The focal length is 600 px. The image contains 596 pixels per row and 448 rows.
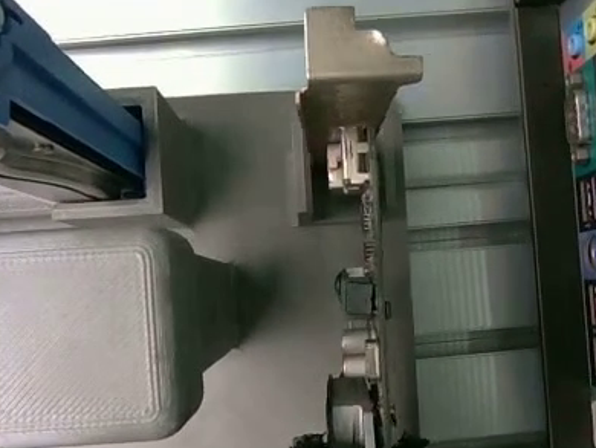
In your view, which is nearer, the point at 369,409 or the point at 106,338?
the point at 106,338

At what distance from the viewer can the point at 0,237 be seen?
0.080 meters

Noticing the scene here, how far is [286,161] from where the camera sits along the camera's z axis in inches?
8.67

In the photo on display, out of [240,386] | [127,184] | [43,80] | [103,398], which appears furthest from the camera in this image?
[240,386]

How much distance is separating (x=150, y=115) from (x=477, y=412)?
0.505ft

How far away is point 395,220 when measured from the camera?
21.9 cm

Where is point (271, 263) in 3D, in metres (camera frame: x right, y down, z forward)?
(-0.009, 0.015, 0.217)

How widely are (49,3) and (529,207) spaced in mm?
192

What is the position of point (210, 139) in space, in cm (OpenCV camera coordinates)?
(-3.1, -3.0, 22.2)

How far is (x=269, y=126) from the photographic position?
222 millimetres

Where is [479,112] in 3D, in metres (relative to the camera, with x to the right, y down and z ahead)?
(0.068, -0.041, 0.226)

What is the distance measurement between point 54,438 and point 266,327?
14.0 centimetres

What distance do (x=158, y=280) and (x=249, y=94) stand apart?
0.507ft

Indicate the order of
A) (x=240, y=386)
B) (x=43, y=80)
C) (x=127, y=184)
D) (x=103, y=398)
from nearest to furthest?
(x=103, y=398) < (x=43, y=80) < (x=127, y=184) < (x=240, y=386)

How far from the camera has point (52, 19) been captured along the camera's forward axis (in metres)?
0.237

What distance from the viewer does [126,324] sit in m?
0.077

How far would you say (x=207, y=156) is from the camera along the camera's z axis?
8.72 inches

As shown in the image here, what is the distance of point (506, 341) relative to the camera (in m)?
0.218

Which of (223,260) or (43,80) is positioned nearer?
(43,80)

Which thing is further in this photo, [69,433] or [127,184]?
[127,184]

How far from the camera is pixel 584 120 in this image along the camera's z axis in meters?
0.195
